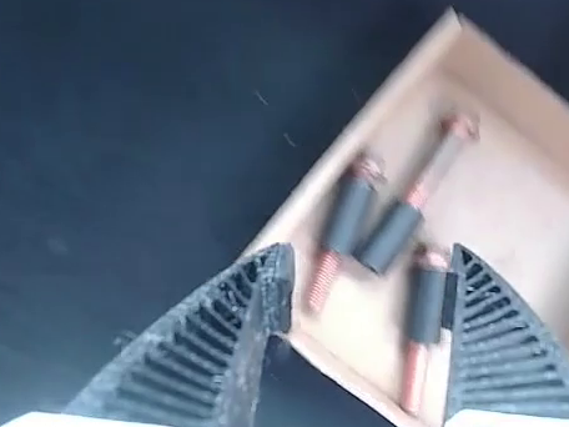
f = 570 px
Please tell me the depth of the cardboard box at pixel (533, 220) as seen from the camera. Along the camera's viewing axis, the cardboard box at pixel (533, 220) is 11.5 inches out.
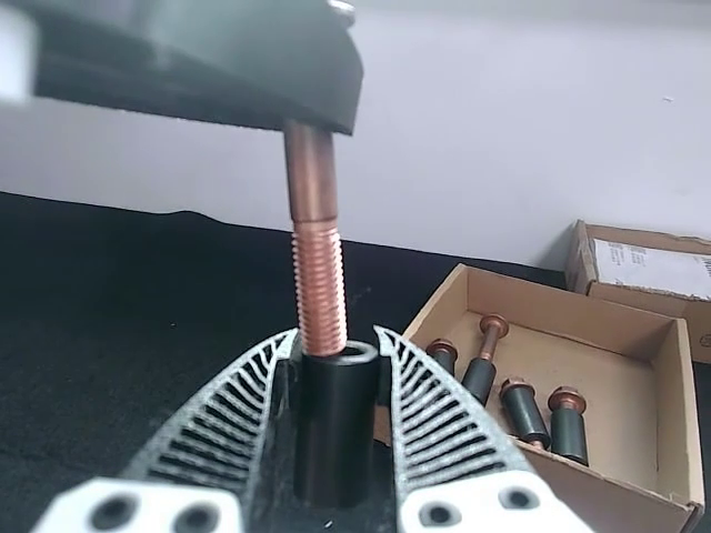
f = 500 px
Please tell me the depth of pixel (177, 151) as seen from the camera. Along the camera's viewing axis, pixel (177, 151) is 21.3 inches out.
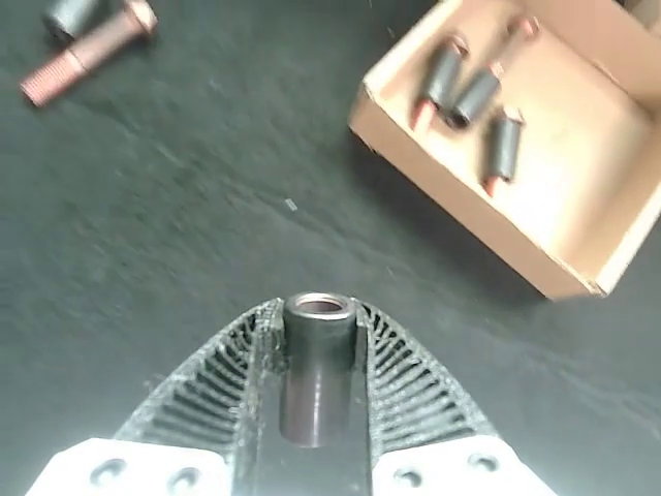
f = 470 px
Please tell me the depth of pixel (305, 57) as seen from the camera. Along the camera's viewing axis, pixel (305, 57) is 11.8 inches out.
